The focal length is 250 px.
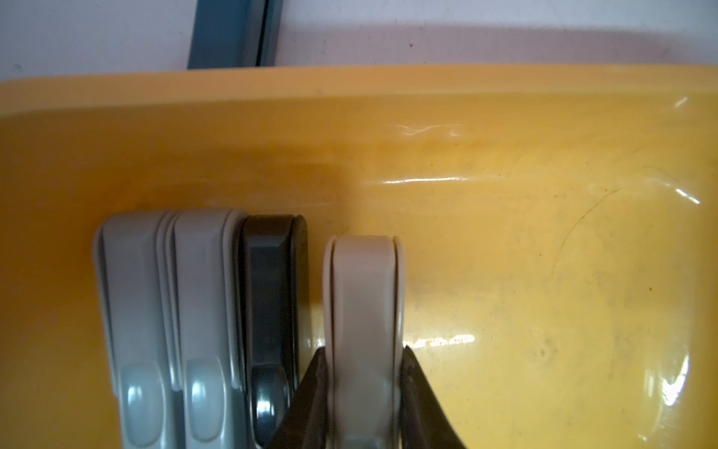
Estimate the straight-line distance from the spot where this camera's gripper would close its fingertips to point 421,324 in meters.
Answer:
0.06

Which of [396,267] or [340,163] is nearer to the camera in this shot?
[396,267]

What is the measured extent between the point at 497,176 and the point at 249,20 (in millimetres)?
137

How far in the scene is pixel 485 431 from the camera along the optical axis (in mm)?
156

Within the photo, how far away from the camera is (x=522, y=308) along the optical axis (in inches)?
5.87

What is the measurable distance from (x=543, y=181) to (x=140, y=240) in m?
0.20

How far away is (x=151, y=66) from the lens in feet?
0.41

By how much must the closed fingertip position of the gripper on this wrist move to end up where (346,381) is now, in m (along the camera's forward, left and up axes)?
(-0.020, 0.004, 0.005)

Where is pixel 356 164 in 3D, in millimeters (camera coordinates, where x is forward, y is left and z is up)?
(133, 1, 28)

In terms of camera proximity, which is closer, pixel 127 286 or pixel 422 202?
pixel 127 286

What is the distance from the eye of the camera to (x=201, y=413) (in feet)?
0.35

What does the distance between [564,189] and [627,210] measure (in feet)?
0.14

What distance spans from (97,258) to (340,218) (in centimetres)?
10.4

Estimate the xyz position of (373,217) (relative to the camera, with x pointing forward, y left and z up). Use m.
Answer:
(0.138, -0.008, 0.002)

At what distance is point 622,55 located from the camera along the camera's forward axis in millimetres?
139

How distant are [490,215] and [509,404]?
111 millimetres

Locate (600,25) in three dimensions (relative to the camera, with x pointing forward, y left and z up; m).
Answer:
(0.138, -0.133, 0.101)

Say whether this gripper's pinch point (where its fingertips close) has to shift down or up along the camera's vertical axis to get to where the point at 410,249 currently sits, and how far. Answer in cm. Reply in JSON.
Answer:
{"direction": "up", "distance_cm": 3.6}

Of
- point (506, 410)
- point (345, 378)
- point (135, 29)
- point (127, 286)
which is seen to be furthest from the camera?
point (506, 410)

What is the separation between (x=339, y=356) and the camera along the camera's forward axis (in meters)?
0.08

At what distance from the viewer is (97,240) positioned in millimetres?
103

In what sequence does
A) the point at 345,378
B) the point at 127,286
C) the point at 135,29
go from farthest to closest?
1. the point at 135,29
2. the point at 127,286
3. the point at 345,378

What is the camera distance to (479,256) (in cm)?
14.4

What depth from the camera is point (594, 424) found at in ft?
0.52

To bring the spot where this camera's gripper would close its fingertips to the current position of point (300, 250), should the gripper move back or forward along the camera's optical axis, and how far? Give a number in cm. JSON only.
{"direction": "forward", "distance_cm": 2.2}

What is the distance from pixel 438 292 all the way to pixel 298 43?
0.482 feet

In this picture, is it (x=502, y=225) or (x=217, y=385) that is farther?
(x=502, y=225)
